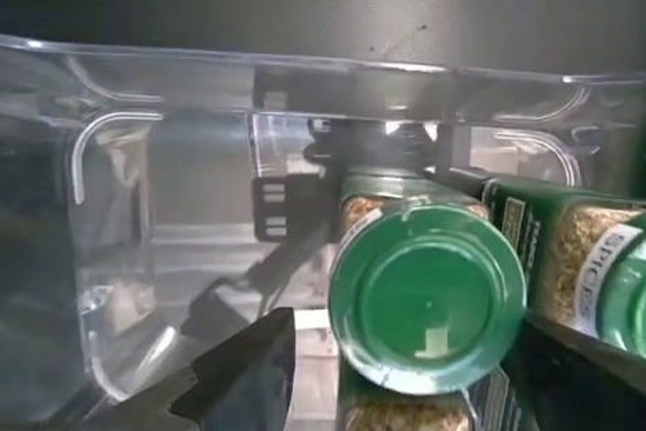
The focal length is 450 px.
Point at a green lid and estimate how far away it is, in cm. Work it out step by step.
Pixel: (428, 278)
Edges: (329, 299), (523, 299)
Span in pixels = 523 - 329 = 194 px
True span ~ 4.2 cm
Depth = focal length * true span / span in pixels = 450 * 4.2 / 194 = 9.7 cm
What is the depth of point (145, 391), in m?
0.066
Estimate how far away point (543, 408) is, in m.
0.090
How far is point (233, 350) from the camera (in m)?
0.081
